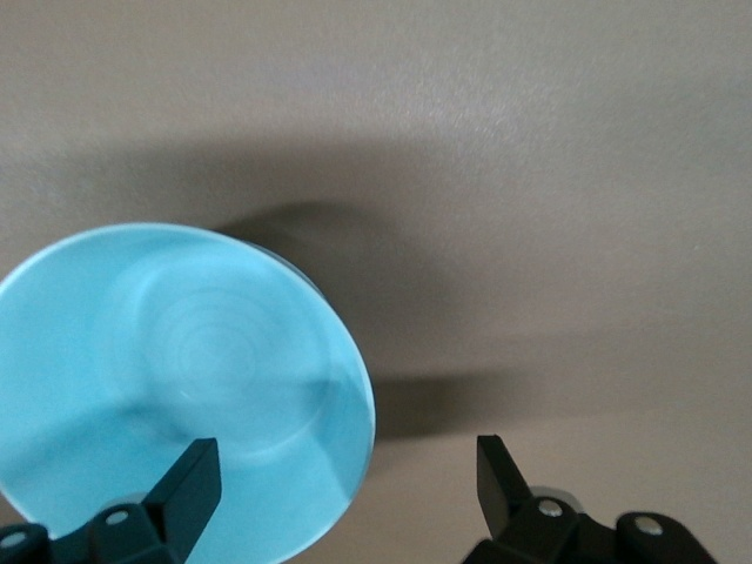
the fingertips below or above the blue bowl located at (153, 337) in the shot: below
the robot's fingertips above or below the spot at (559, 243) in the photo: below
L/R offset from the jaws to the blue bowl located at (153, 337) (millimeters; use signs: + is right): -77
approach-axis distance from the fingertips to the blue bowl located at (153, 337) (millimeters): 18
